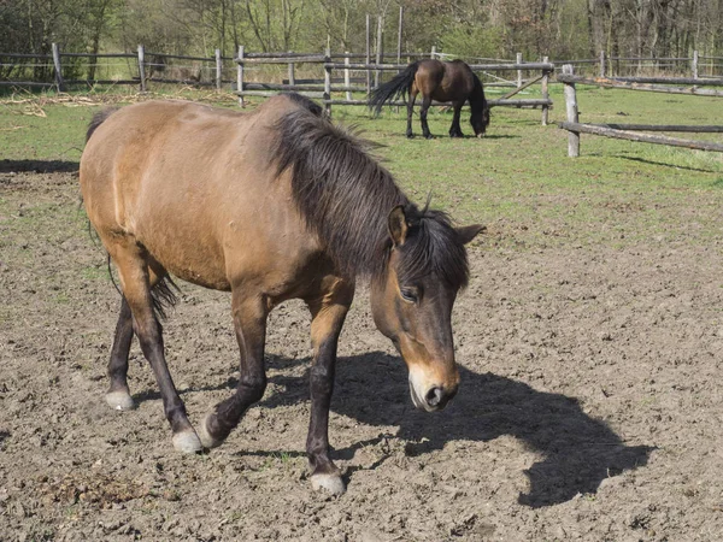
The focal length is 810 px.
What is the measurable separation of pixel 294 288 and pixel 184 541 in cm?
118

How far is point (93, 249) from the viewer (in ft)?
26.0

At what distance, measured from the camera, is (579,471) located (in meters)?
3.83

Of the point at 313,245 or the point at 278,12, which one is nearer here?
the point at 313,245

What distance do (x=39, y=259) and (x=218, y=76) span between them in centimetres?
2236

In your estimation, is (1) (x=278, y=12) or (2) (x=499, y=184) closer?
(2) (x=499, y=184)

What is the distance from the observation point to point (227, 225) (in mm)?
3771

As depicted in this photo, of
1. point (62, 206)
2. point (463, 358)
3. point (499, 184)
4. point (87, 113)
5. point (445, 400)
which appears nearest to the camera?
point (445, 400)

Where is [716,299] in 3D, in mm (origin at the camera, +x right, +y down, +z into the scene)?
(2808, 224, 6395)

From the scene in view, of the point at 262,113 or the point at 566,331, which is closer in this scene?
the point at 262,113

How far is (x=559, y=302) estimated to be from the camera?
6426 mm

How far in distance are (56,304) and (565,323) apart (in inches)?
154

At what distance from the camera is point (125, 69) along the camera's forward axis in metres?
33.7

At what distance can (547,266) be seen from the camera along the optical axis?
741 cm

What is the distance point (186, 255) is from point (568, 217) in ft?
20.5

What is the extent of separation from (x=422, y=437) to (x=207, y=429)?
3.68 ft

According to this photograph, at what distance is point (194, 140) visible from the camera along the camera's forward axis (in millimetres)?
4191

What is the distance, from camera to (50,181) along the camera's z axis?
11266mm

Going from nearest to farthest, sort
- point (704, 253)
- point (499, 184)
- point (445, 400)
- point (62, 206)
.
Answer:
point (445, 400), point (704, 253), point (62, 206), point (499, 184)

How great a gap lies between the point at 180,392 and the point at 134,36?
33525mm

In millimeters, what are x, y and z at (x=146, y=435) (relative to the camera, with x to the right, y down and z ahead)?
(-1142, 873, 4289)

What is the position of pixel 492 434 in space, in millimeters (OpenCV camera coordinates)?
(694, 867, 4289)

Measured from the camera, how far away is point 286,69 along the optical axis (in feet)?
114
